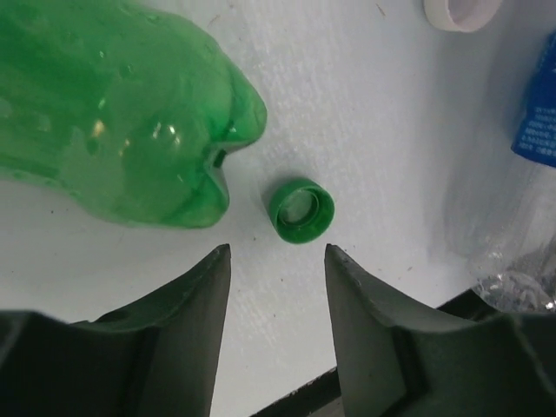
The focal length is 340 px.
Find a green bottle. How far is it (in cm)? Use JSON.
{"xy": [126, 108], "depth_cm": 7.4}
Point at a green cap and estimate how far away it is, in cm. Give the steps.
Location: (301, 206)
Opposite edges: (275, 228), (327, 193)
Size in pixels = sqrt((327 - 275)^2 + (228 - 193)^2) = 63 px
True size: about 3.0 cm
Depth = focal length * true size / size in pixels = 340 * 3.0 / 63 = 16.2 cm
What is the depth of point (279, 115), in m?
0.15
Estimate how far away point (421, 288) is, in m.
0.24
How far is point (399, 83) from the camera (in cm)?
16.0
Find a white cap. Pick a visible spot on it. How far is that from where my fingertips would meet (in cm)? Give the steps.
Where the fingertips would meet: pixel (276, 251), depth: about 14.9 cm
White cap: pixel (446, 15), depth: about 14.0 cm
Ahead = object depth - fingertip depth = 14.0 - 14.9 = -0.9 cm
Right of the fingertips: about 7.1 cm
Down from the fingertips: about -9.9 cm
Straight-line distance = sqrt(ahead^2 + right^2 + down^2) = sqrt((-0.9)^2 + 7.1^2 + (-9.9)^2) = 12.2 cm
